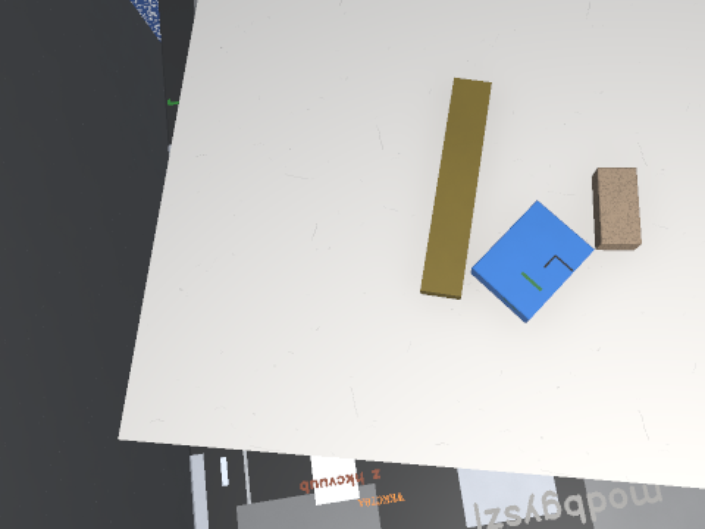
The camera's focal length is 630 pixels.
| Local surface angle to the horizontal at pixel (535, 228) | 0 degrees |
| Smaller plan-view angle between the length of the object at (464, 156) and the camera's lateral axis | 80 degrees |
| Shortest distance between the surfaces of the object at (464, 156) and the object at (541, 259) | 0.5 centimeters |
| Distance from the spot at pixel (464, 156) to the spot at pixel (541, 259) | 10.4 centimeters |
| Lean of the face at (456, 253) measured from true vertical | 90 degrees |
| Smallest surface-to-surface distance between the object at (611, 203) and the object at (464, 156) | 9.2 centimeters |
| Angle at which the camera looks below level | 75 degrees |
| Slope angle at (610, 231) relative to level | 1 degree |
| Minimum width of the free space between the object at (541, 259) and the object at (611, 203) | 0.7 centimeters |
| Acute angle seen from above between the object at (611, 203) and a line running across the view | 88 degrees |
